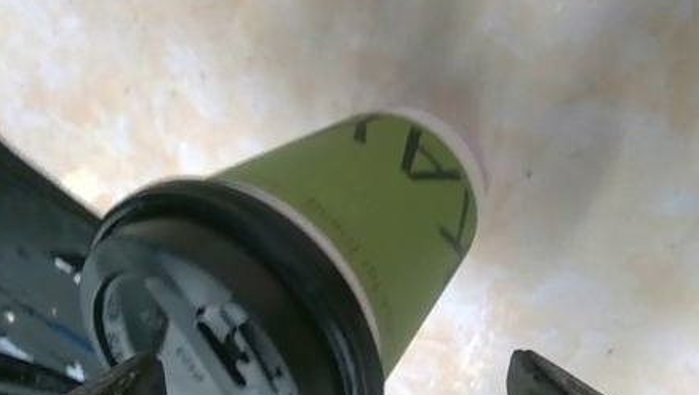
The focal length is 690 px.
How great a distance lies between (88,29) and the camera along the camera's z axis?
326 mm

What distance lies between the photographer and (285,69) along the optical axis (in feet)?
0.900

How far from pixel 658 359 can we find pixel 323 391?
141mm

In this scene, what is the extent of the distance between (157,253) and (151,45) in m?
0.174

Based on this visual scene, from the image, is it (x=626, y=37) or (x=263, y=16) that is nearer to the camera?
(x=626, y=37)

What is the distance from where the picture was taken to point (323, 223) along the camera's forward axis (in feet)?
0.550

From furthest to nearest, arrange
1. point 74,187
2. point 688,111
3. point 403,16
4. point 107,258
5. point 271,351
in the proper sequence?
1. point 74,187
2. point 403,16
3. point 688,111
4. point 107,258
5. point 271,351

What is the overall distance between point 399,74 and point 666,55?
8.7 cm

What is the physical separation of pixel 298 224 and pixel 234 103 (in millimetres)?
145

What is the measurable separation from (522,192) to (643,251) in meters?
0.044

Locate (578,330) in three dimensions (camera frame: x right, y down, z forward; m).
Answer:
(0.084, 0.049, 0.249)

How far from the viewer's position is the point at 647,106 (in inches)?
8.12

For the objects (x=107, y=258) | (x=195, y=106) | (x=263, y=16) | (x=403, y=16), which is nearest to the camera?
(x=107, y=258)

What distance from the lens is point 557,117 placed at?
0.222 metres

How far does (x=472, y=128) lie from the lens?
24.0 centimetres

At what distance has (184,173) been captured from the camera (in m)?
0.332

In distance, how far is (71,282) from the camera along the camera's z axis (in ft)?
1.405

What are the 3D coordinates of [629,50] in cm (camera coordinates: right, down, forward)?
(8.1, -4.2, 20.3)

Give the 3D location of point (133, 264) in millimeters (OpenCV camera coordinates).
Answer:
(-52, 16, 167)

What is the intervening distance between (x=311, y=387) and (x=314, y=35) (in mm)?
149

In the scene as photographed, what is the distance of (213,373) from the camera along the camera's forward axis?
6.52 inches

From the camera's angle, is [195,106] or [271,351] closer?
[271,351]

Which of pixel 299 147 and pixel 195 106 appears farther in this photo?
pixel 195 106
